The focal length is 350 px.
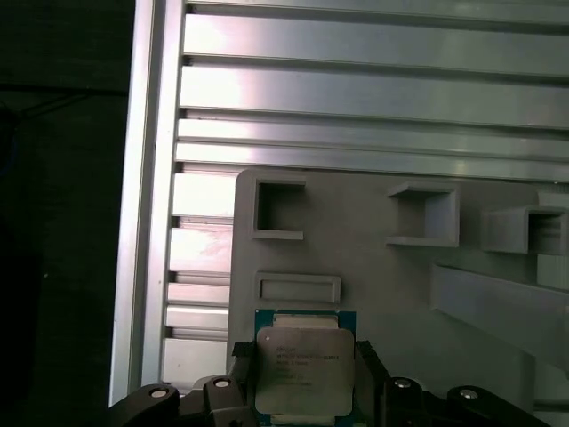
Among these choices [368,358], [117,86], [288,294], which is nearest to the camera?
[368,358]

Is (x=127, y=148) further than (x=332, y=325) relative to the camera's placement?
Yes

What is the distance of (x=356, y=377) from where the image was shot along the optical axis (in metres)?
0.144

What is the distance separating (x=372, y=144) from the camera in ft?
0.849

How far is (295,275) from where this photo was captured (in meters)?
0.236

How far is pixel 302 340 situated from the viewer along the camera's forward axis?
0.497 ft

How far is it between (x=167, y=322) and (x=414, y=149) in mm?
220

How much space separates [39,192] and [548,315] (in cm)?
128.9

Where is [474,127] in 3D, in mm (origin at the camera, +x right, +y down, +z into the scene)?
(142, -66, 260)

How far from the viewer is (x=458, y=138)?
0.850 ft

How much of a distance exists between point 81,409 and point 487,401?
1.297 meters

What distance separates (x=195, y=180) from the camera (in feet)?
0.842

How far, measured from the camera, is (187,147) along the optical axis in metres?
0.258

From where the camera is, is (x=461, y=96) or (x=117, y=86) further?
(x=117, y=86)

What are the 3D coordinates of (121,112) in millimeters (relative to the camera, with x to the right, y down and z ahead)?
(-505, -327, 1097)

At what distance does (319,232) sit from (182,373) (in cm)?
14.0

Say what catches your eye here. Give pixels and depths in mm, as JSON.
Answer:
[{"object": "cpu", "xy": [304, 368], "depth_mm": 150}, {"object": "fixture", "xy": [400, 294], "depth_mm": 248}]

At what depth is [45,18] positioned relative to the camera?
3.630 feet
